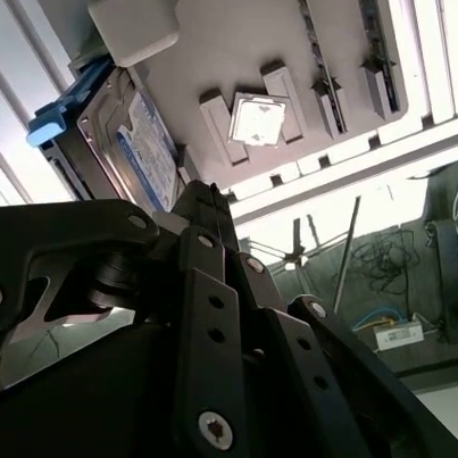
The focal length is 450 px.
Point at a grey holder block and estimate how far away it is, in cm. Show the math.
Location: (276, 78)
Edges: (273, 68), (298, 138)
Span in pixels = sqrt((298 - 273)^2 + (138 - 68)^2) = 74 px
True span ≈ 5.4 cm
Distance from the camera = focal length * true span / span in pixels = 450 * 5.4 / 74 = 32.8 cm
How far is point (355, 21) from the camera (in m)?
0.293
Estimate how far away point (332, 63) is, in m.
0.308
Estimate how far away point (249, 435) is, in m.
0.075
